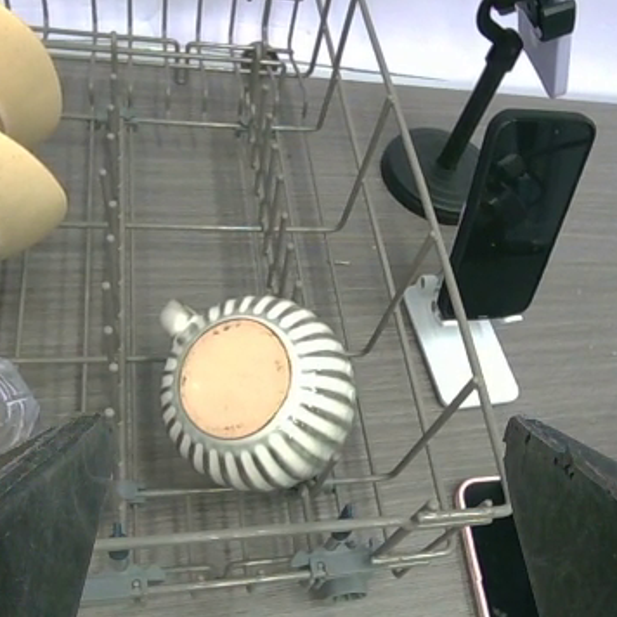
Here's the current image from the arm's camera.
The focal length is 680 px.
Input: Which side of the image has the phone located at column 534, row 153 in it, left or right?
Output: right
Input: Measuring sideways from the phone, which edge of the frame, left or right, could a ruler reach in the shortest distance?
Output: right
